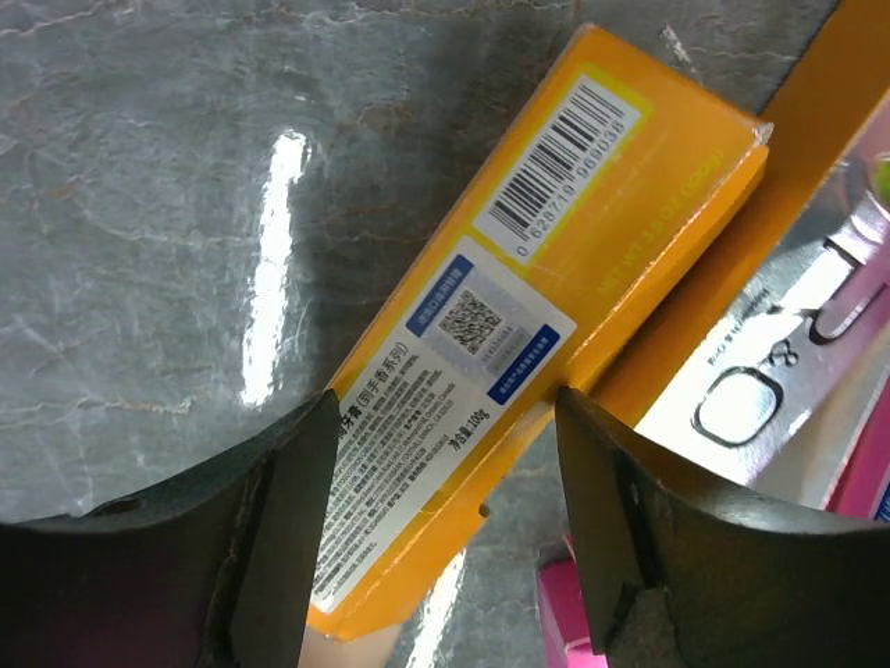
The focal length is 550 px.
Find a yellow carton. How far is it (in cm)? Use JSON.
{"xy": [626, 166], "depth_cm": 12.6}
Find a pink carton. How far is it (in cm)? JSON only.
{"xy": [563, 619], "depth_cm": 19.3}
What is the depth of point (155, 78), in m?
0.144
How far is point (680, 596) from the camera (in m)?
0.070
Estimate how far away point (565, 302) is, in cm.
13.3
